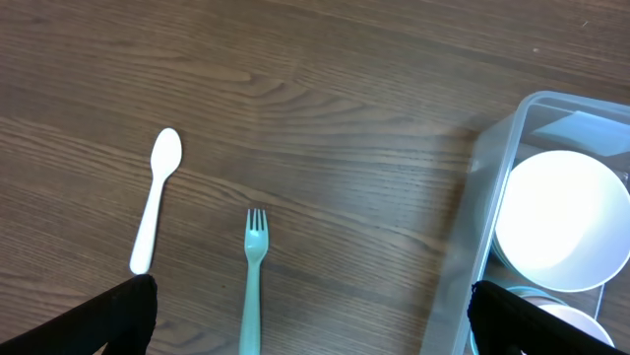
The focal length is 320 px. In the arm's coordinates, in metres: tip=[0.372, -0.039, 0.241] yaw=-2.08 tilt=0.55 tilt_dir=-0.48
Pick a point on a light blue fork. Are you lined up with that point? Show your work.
Light blue fork: at (257, 232)
Going straight down, the gripper lands at: (318, 232)
Offset right in the picture ≈ -0.065 m
Offset up in the picture ≈ 0.000 m
Picture right, in the arm's axes = (cos(yaw), sin(yaw)) = (cos(-2.08), sin(-2.08)) = (-0.487, -0.873)
Picture up, in the arm's axes = (-sin(yaw), cos(yaw)) = (0.873, -0.487)
Move = offset right × picture right + offset up × picture up = -0.065 × (-0.487, -0.873) + 0.000 × (0.873, -0.487) = (0.032, 0.057) m
Goal = tip + move = (0.372, -0.039) + (0.032, 0.057) = (0.404, 0.018) m
Length of the move = √(0.032² + 0.057²) = 0.065 m
Lined up (within 0.02 m)? 0.065 ≥ 0.02, so no
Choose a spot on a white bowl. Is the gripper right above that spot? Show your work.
White bowl: at (563, 222)
Going straight down, the gripper lands at: (318, 232)
Offset right in the picture ≈ 0.238 m
Offset up in the picture ≈ 0.014 m
Picture right, in the arm's axes = (cos(yaw), sin(yaw)) = (cos(-2.08), sin(-2.08)) = (-0.487, -0.873)
Picture up, in the arm's axes = (-sin(yaw), cos(yaw)) = (0.873, -0.487)
Move = offset right × picture right + offset up × picture up = 0.238 × (-0.487, -0.873) + 0.014 × (0.873, -0.487) = (-0.104, -0.215) m
Goal = tip + move = (0.372, -0.039) + (-0.104, -0.215) = (0.268, -0.254) m
Length of the move = √((-0.104)² + (-0.215)²) = 0.239 m
Lined up (within 0.02 m)? 0.239 ≥ 0.02, so no
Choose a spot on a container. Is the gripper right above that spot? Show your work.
Container: at (558, 121)
Going straight down, the gripper lands at: (318, 232)
Offset right in the picture ≈ 0.209 m
Offset up in the picture ≈ 0.102 m
Picture right, in the arm's axes = (cos(yaw), sin(yaw)) = (cos(-2.08), sin(-2.08)) = (-0.487, -0.873)
Picture up, in the arm's axes = (-sin(yaw), cos(yaw)) = (0.873, -0.487)
Move = offset right × picture right + offset up × picture up = 0.209 × (-0.487, -0.873) + 0.102 × (0.873, -0.487) = (-0.013, -0.232) m
Goal = tip + move = (0.372, -0.039) + (-0.013, -0.232) = (0.359, -0.271) m
Length of the move = √((-0.013)² + (-0.232)²) = 0.232 m
Lined up (within 0.02 m)? 0.232 ≥ 0.02, so no
